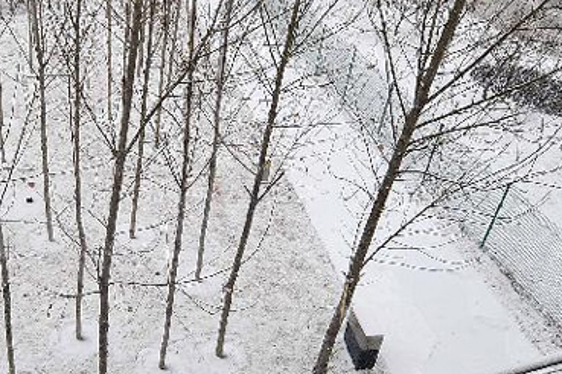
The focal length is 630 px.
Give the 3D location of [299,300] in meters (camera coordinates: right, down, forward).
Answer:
(0.35, 2.69, 15.07)

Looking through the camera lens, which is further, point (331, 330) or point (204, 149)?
point (204, 149)

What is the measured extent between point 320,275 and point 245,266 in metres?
1.83

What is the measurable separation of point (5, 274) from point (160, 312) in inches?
205

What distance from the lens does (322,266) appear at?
642 inches

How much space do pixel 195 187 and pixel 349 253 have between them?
485 centimetres

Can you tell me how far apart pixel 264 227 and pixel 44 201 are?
598cm

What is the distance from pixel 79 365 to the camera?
1236 centimetres

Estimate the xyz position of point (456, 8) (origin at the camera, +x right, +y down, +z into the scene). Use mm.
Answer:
(1641, -1748, 6941)

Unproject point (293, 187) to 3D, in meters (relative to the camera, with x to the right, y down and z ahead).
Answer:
(0.24, 0.06, 19.47)

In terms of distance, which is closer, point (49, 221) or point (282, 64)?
point (282, 64)

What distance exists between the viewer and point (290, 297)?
1510 cm

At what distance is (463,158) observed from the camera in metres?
21.7

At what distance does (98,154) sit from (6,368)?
360 inches

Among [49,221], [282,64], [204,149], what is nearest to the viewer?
[282,64]

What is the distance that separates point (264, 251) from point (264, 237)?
518mm

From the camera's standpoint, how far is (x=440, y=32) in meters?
7.72

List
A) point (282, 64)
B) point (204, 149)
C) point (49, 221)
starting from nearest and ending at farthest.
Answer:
point (282, 64) → point (49, 221) → point (204, 149)

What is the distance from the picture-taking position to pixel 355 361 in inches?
534

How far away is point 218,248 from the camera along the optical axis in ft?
53.5

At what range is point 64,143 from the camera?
19.8 meters

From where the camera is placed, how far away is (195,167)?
20.0 m
